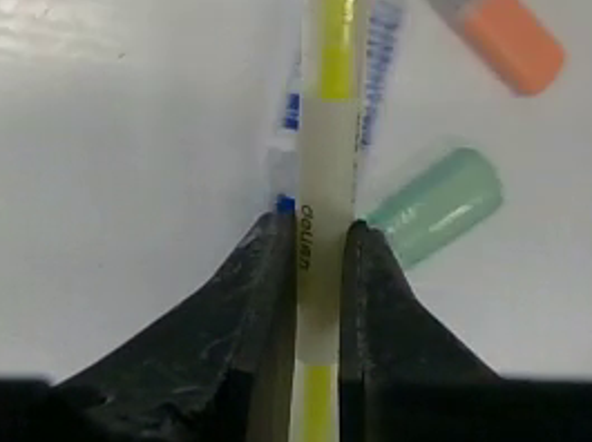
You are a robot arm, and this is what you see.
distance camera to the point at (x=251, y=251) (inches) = 5.0
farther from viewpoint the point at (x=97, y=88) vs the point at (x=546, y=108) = point at (x=546, y=108)
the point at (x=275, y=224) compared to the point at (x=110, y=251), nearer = point at (x=275, y=224)
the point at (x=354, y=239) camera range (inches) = 5.1
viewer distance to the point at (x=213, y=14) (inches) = 11.8
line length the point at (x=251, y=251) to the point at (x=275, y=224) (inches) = 0.5
